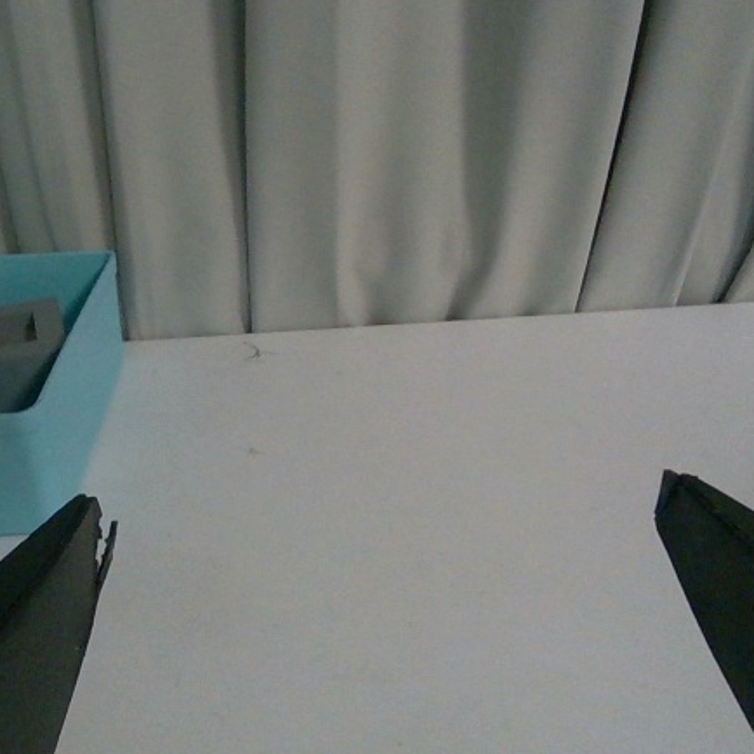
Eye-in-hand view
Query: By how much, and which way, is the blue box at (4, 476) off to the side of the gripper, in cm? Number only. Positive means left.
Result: 18.9
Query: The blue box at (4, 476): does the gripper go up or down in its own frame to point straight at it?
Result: down
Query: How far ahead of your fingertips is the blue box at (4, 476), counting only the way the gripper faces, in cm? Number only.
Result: 25.2
